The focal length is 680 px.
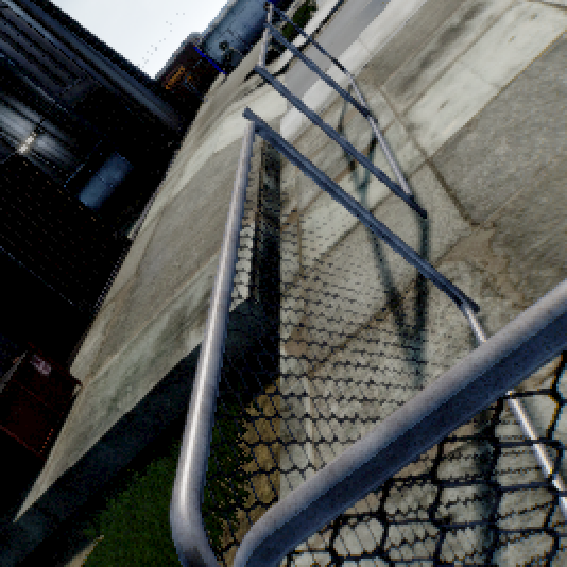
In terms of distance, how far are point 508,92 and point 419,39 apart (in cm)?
463

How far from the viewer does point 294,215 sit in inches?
411

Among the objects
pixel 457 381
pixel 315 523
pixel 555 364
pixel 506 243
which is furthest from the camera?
pixel 506 243

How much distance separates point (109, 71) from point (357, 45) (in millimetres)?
18798

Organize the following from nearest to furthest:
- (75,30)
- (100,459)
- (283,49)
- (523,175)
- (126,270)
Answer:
(523,175)
(100,459)
(126,270)
(283,49)
(75,30)

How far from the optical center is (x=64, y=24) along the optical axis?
30.2 metres

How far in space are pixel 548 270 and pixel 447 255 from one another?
1.24 metres

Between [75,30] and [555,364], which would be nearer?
[555,364]

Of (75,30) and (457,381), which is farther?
(75,30)

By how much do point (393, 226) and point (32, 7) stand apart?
1098 inches

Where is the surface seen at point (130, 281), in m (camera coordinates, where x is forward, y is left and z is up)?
(15.43, 3.58, 0.10)

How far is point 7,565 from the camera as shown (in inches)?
391

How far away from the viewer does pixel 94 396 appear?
35.0ft

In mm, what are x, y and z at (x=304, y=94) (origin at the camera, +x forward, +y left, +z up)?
(16445, -452, 4676)

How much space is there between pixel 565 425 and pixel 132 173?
29947 mm

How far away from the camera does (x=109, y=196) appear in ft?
107

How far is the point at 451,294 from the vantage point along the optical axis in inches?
199

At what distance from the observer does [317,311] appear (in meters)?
7.46

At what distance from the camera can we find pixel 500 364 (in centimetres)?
99

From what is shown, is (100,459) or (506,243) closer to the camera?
(506,243)

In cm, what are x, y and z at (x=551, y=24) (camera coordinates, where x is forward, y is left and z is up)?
(756, -280, 282)

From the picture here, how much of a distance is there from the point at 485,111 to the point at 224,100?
21054mm

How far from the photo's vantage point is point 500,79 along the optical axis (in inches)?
302
